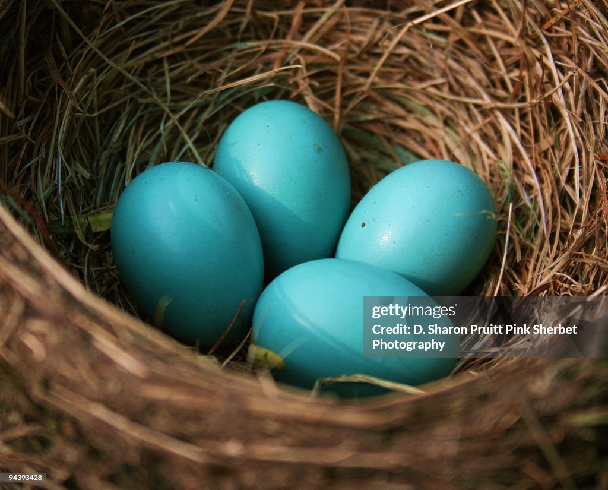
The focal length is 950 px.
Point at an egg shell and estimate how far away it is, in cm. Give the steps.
Pixel: (336, 328)
Edge pixels: (257, 302), (453, 366)
Size in the image = √((453 - 257)² + (366 - 302)²) = 206 px
Physical size ≈ 2.8 cm
Depth = focal length · physical size / size in the image = 950 · 2.8 / 206 = 12.9 cm
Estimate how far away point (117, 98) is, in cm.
16.0
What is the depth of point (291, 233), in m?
0.15
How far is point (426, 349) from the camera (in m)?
0.13
